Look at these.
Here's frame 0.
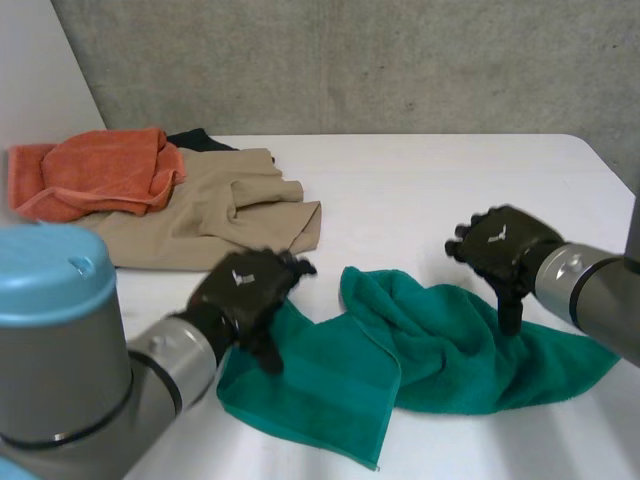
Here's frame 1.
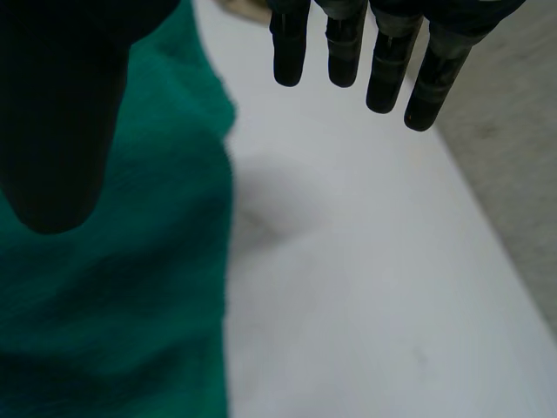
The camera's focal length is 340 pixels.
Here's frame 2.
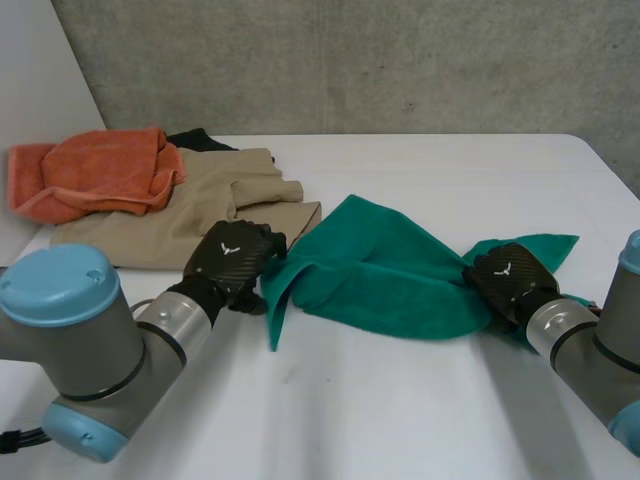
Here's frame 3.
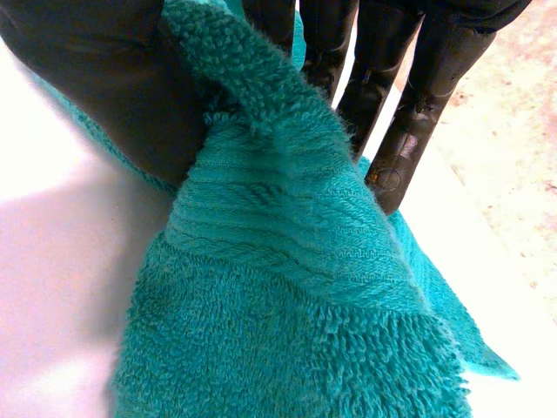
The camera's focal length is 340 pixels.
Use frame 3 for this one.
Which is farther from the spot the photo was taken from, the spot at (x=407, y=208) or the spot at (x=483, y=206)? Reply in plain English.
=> For the spot at (x=407, y=208) versus the spot at (x=483, y=206), the deeper object is the spot at (x=483, y=206).
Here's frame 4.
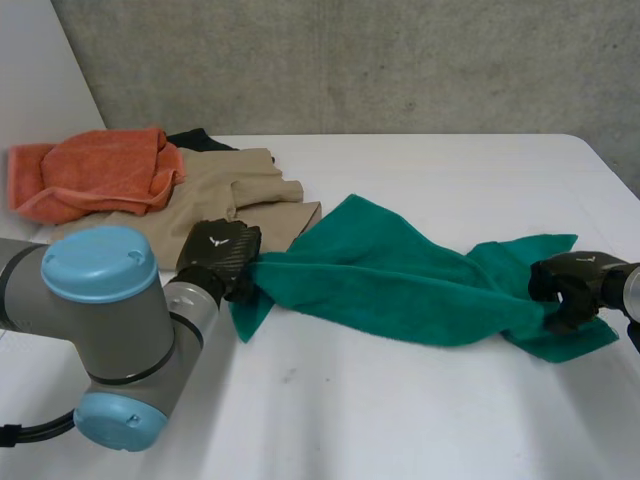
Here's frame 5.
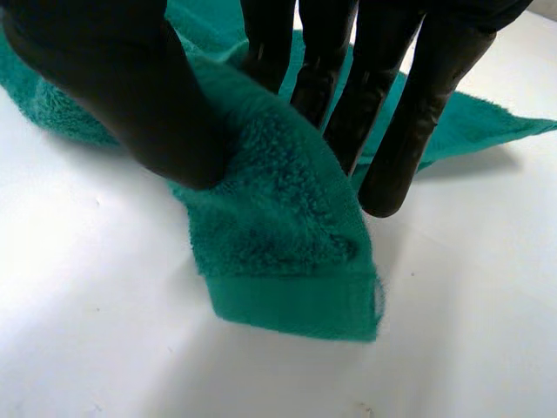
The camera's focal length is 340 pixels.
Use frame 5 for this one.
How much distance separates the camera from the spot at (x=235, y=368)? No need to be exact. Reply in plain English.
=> The spot at (x=235, y=368) is at a depth of 14 centimetres.
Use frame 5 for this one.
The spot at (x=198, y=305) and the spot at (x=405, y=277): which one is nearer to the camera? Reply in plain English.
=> Of the spot at (x=198, y=305) and the spot at (x=405, y=277), the shallower in depth is the spot at (x=198, y=305).
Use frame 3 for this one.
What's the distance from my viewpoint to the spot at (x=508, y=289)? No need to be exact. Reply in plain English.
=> The camera's distance to the spot at (x=508, y=289) comes out to 47 centimetres.
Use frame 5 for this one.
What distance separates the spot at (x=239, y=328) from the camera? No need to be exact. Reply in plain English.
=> The z-distance from the camera to the spot at (x=239, y=328) is 15 centimetres.
